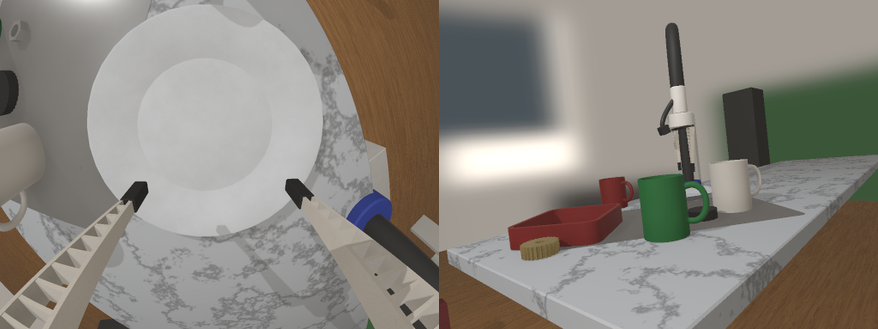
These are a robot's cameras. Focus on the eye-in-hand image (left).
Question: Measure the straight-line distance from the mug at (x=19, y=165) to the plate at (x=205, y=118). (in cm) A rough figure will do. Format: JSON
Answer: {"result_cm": 21}

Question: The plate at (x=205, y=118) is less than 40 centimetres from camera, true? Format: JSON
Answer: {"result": true}

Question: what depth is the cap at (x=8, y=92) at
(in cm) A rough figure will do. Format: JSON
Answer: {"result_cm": 13}

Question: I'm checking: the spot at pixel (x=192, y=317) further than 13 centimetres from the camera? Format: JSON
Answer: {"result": true}

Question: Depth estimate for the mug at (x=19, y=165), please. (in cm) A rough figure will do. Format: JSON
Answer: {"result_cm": 13}

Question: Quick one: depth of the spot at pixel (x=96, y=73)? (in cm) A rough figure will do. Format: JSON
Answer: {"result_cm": 16}

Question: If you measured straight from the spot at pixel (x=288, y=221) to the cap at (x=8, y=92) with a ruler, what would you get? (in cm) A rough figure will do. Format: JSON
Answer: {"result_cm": 38}

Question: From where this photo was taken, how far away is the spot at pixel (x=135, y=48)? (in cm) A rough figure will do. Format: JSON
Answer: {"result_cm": 14}

